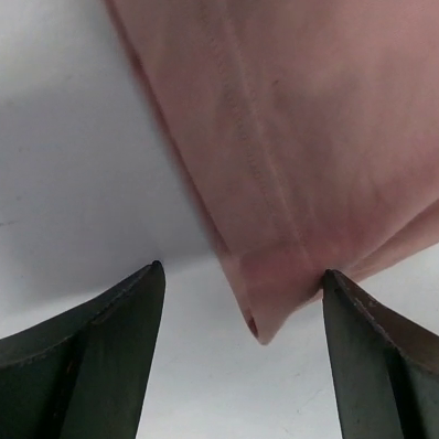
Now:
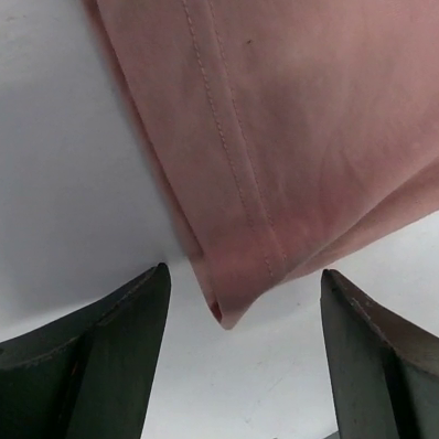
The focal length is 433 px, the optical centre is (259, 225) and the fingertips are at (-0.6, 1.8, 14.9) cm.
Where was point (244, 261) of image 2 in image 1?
[278, 279]
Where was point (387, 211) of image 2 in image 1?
[418, 229]
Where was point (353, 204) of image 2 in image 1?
[382, 224]
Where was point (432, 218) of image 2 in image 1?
out of view
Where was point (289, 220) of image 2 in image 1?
[320, 240]
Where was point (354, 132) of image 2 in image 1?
[380, 157]
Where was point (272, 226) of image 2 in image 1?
[304, 246]
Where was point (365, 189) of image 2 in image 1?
[394, 209]
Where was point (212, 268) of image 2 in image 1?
[248, 286]
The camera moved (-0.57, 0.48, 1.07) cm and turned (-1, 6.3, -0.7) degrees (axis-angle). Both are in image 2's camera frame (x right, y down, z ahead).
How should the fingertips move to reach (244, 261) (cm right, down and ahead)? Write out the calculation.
In image 1: (278, 279)
Lens distortion: small
With the camera's turn undone = (278, 279) rotated by (1, -6.3, 0.7) degrees = (230, 271)
Shift in x = 230 - 244 = -14 px
Pixels from centre = 230 - 259 = -29 px
Depth = (focal length * move right - pixels from centre * move ahead) / shift = (433 * (-0.57) - (-29) * 1.07) / (-14) = (-246.81 - (-31.03)) / (-14) = -215.78 / (-14) = 15.4 cm
Right of the camera = (x - centre x) * depth / focal length = (244 - 259) * 15.4 / 433 = -0.5 cm
Down from the camera = (y - centre y) * depth / focal length = (261 - 225) * 15.4 / 433 = 1.3 cm
From the fingertips = (right, down, depth) - fingertips = (-0.5, 1.3, 15.4) - (-0.6, 1.8, 14.9) = (0.1, -0.5, 0.5) cm
Between the fingers? maybe
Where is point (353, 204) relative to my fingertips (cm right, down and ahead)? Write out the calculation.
In image 1: (382, 224)
Lens distortion: small
With the camera's turn undone = (382, 224) rotated by (1, -6.3, 0.7) degrees = (332, 218)
Shift in x = 332 - 353 = -21 px
Pixels from centre = 332 - 259 = 73 px
Depth = (focal length * move right - pixels from centre * move ahead) / shift = (433 * (-0.57) - 73 * 1.07) / (-21) = (-246.81 - 78.11) / (-21) = -324.92 / (-21) = 15.5 cm
Right of the camera = (x - centre x) * depth / focal length = (353 - 259) * 15.5 / 433 = 3.4 cm
Down from the camera = (y - centre y) * depth / focal length = (204 - 225) * 15.5 / 433 = -0.8 cm
From the fingertips = (right, down, depth) - fingertips = (3.4, -0.8, 15.5) - (-0.6, 1.8, 14.9) = (4.0, -2.6, 0.6) cm
Between the fingers? no
